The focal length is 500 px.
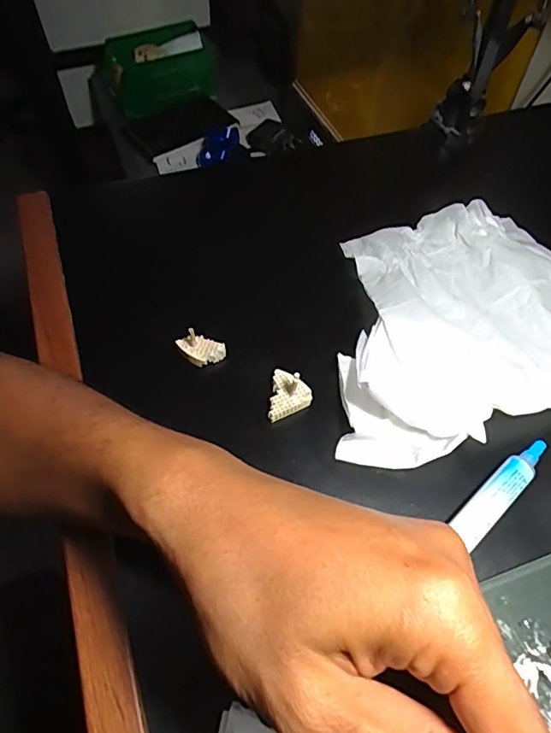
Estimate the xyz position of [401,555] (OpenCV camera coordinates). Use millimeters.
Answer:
(36, 55, 143)

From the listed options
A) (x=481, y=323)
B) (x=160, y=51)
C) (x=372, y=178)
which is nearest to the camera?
(x=481, y=323)

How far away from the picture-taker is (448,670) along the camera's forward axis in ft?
0.429

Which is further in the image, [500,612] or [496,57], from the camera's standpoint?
[496,57]

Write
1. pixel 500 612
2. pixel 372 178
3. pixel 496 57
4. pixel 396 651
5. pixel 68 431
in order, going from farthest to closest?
1. pixel 372 178
2. pixel 496 57
3. pixel 500 612
4. pixel 68 431
5. pixel 396 651

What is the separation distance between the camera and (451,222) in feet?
1.252

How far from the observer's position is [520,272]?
0.351m

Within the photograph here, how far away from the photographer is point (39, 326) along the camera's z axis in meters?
0.332

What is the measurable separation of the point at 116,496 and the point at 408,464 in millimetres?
170

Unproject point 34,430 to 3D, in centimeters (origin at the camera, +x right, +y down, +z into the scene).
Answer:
(-10.0, 2.6, 20.6)

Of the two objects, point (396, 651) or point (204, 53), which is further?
point (204, 53)

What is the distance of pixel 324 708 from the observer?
5.30 inches

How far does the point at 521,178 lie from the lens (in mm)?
457

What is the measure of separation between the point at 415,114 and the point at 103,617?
1.976 feet

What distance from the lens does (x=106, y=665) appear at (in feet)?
0.756

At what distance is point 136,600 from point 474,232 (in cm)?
33.4

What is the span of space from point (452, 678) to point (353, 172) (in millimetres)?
456

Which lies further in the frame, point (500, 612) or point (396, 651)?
point (500, 612)

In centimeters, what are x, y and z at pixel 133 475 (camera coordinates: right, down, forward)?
(-4.9, 3.8, 17.3)

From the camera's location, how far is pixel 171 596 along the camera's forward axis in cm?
25.0

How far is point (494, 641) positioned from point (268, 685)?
0.063 metres

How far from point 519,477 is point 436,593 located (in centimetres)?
16.8

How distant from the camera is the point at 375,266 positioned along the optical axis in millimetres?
367
